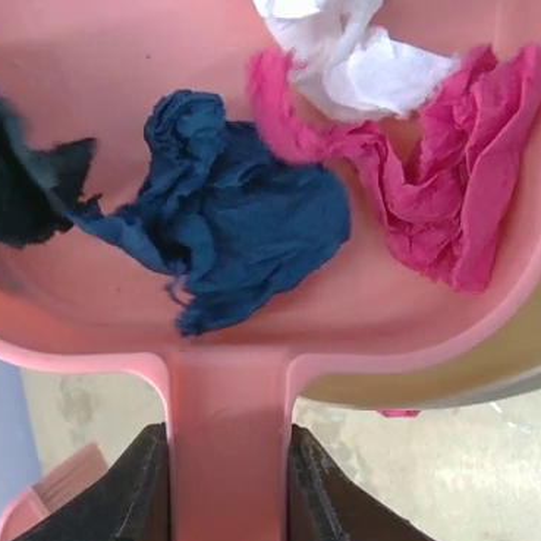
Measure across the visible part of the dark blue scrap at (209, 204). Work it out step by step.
True span: about 4.6 cm
Endpoints: (145, 137), (290, 288)
Span in pixels = sqrt((290 - 145)^2 + (288 - 137)^2) = 209 px
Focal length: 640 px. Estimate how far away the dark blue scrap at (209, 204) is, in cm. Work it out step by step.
Depth = focal length * true span / span in pixels = 640 * 4.6 / 209 = 14.1 cm
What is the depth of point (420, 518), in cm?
45.1
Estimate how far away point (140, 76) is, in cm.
14.5
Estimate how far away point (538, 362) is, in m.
0.16
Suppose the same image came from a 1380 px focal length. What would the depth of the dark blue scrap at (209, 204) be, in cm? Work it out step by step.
Depth = focal length * true span / span in pixels = 1380 * 4.6 / 209 = 30.4 cm
